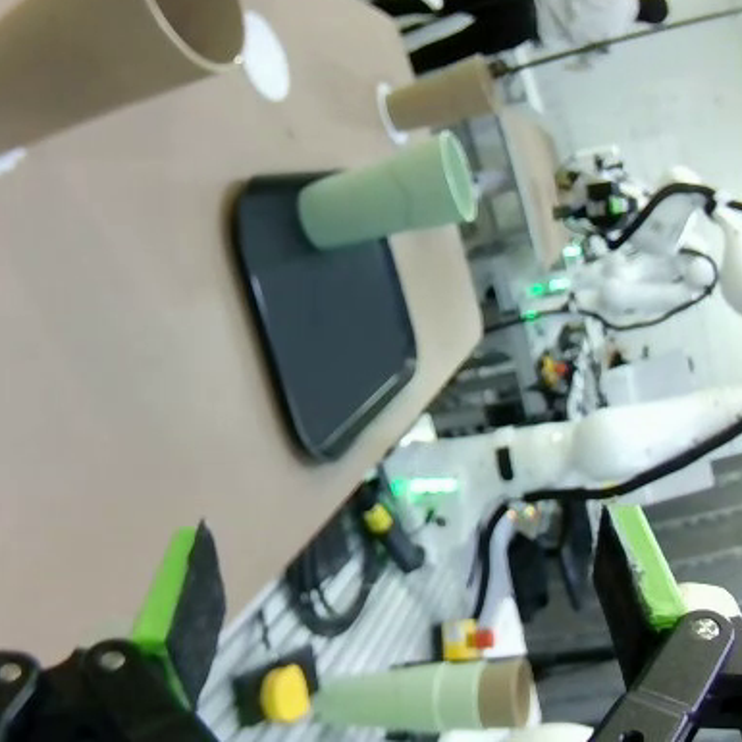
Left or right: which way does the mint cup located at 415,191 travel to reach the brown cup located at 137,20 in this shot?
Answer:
left
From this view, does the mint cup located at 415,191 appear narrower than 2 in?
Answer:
no
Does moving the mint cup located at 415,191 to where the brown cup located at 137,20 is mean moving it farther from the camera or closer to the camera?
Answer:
closer
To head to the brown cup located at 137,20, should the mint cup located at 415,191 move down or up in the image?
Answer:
up
